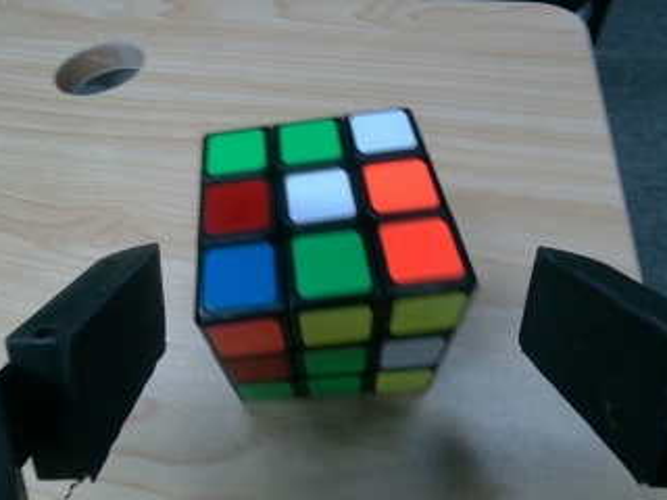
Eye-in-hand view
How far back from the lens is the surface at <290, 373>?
roughly 11.3cm

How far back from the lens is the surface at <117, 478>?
roughly 12.0cm

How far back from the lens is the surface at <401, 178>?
roughly 10.6cm

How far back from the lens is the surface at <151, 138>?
roughly 20.2cm

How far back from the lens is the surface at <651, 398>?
roughly 7.0cm

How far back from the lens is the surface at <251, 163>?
roughly 11.0cm

